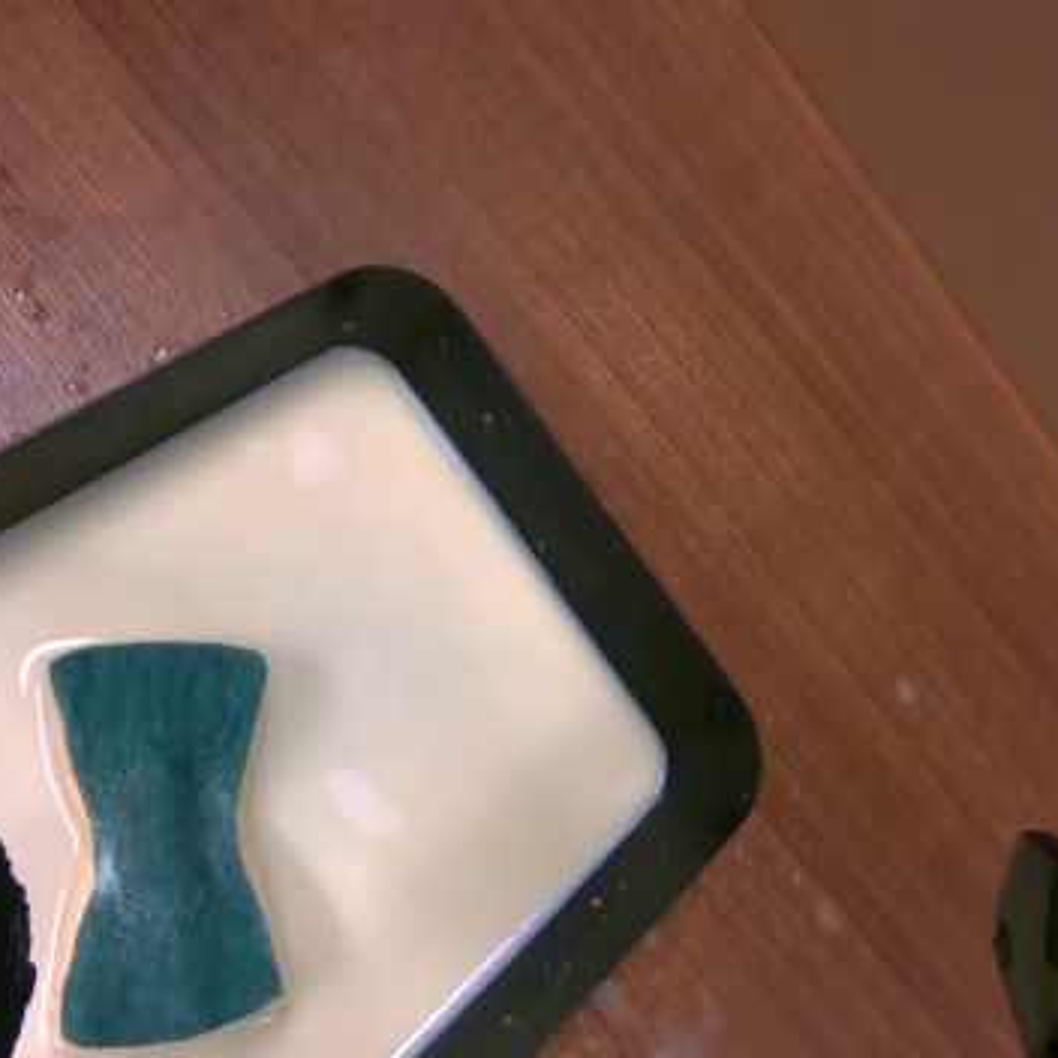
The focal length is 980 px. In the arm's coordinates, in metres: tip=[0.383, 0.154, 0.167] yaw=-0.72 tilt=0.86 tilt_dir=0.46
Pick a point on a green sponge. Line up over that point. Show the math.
Green sponge: pixel (172, 963)
Where the gripper would land: (243, 876)
Error right in the picture ≈ -0.015 m
Error up in the picture ≈ -0.018 m
Picture right, in the arm's axes = (cos(yaw), sin(yaw)) = (cos(-0.72), sin(-0.72)) = (0.752, -0.659)
Picture up, in the arm's axes = (-sin(yaw), cos(yaw)) = (0.659, 0.752)
Move = error right × picture right + error up × picture up = -0.015 × (0.752, -0.659) + (-0.018) × (0.659, 0.752) = (-0.023, -0.004) m
Target = tip + move = (0.383, 0.154) + (-0.023, -0.004) = (0.360, 0.150) m
Length of the move = √((-0.023)² + (-0.004)²) = 0.023 m
Lined up before the move (within 0.02 m)? 0.023 ≥ 0.02, so no
